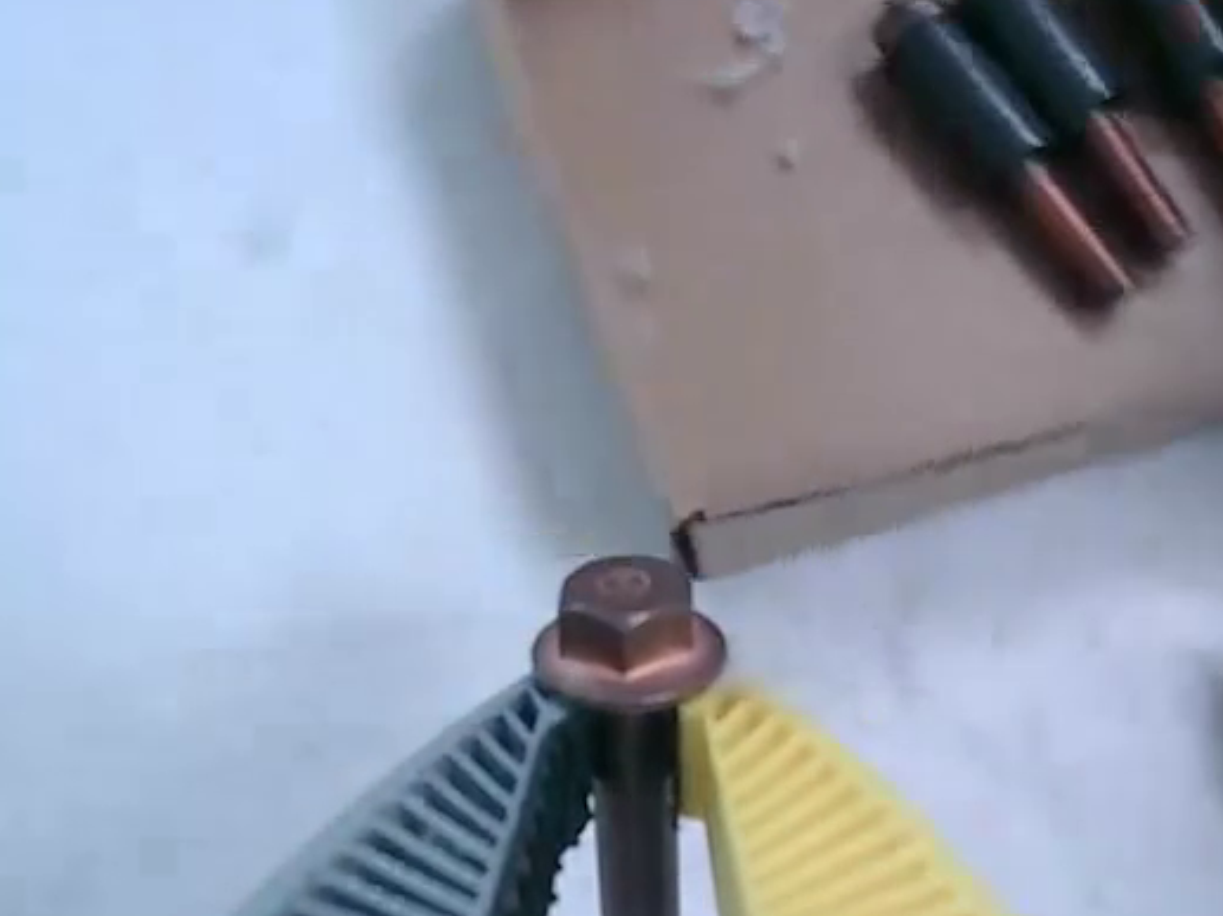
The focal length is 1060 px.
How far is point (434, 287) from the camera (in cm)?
26.7
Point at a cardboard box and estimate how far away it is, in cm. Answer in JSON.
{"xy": [840, 360], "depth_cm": 24.4}
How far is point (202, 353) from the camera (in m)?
0.27
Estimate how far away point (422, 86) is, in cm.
28.3
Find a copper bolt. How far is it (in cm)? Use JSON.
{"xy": [1108, 136], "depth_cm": 24.2}
